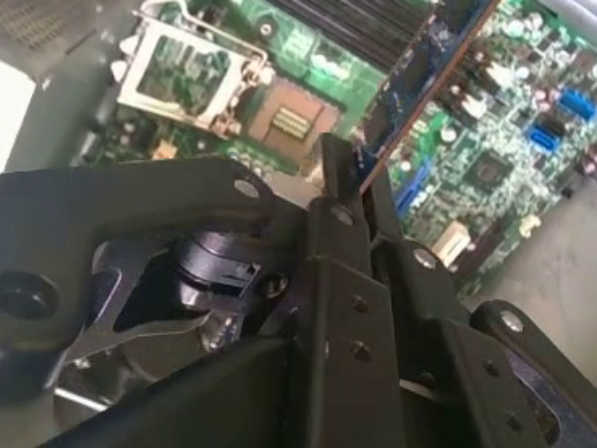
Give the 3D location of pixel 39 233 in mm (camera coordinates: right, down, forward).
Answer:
(-32, 1, 80)

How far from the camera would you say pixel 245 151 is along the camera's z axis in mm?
359

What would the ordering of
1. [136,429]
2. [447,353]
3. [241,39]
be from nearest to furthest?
[136,429] < [447,353] < [241,39]

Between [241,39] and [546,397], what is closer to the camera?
[546,397]

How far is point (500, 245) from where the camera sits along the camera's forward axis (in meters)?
0.383

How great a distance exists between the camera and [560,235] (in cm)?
35.7

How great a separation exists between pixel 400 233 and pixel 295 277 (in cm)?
3.6

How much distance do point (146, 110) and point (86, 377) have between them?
0.147m

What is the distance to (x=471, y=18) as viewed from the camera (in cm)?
12.8

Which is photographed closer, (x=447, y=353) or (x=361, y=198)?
(x=447, y=353)

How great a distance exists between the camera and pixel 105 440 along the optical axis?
0.064 meters

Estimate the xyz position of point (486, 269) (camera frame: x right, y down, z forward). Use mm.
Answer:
(116, 28, 393)

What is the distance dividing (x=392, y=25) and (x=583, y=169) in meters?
0.135

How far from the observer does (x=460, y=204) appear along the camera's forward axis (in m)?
0.371

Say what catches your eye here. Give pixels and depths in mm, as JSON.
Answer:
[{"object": "ram", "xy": [439, 50], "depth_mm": 134}, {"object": "socket", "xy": [288, 112], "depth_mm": 345}, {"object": "green motherboard", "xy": [520, 131], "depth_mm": 346}]

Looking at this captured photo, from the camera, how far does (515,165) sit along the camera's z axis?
0.357m

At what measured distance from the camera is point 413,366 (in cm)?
10.0

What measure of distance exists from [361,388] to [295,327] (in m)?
0.018
